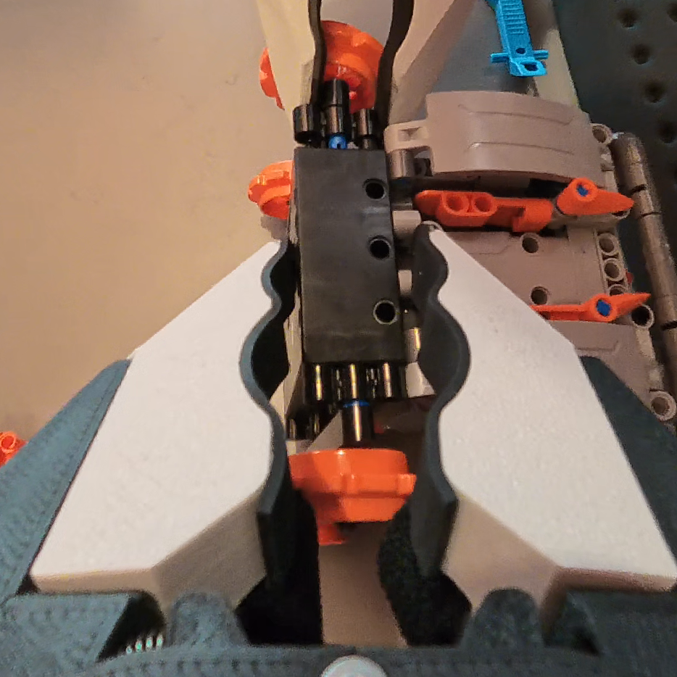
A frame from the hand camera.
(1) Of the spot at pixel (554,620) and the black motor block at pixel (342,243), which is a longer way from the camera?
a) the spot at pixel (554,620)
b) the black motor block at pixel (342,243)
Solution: b
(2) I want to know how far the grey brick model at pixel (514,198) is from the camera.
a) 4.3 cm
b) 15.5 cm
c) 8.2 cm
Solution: b
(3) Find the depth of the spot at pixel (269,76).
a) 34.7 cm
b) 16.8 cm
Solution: b
